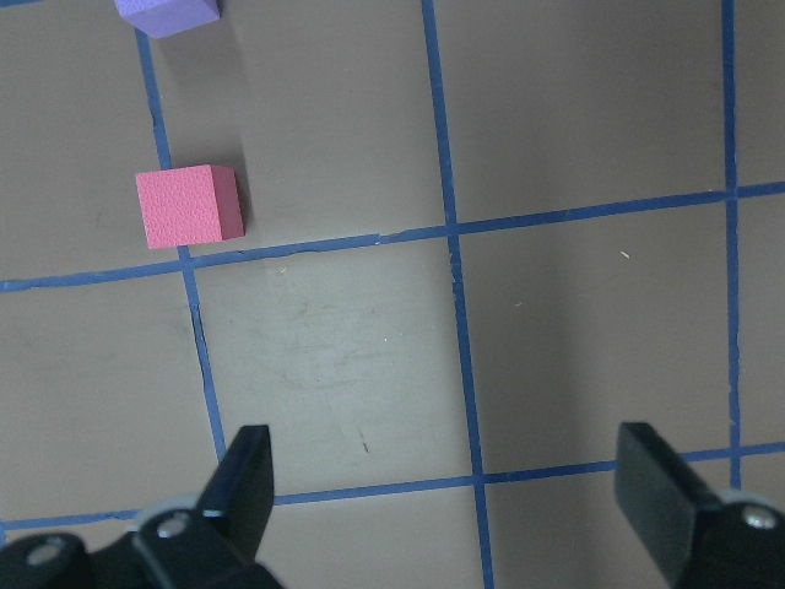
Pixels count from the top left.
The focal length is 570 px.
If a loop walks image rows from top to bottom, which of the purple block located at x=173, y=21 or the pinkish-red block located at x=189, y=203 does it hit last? the pinkish-red block
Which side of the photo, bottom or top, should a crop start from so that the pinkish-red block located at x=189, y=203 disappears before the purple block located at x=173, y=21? bottom
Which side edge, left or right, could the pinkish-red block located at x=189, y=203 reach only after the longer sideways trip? right
